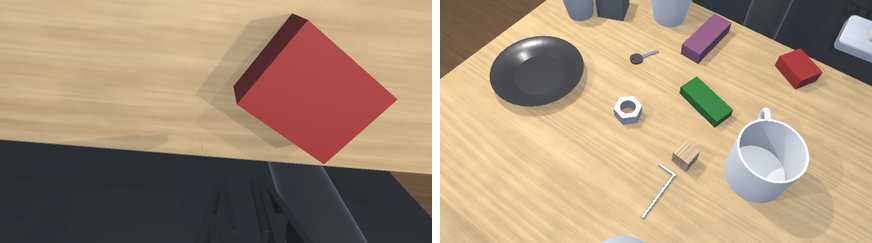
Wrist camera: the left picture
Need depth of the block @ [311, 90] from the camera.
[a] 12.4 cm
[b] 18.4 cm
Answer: a
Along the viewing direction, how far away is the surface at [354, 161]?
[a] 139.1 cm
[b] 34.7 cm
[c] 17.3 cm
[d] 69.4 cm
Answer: c
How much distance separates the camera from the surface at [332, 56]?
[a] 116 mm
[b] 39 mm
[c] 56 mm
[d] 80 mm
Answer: a
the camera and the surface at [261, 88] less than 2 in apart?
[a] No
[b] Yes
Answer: a
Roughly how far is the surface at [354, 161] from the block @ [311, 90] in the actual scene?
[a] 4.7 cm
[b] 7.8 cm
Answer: b
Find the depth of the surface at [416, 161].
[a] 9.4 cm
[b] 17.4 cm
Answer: b
